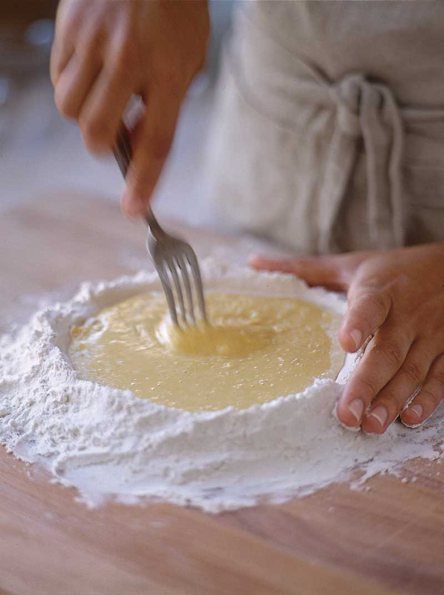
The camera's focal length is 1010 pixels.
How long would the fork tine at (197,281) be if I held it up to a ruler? 5.3 centimeters
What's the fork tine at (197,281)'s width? 0.4 centimeters
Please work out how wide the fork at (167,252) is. 2.6 centimeters
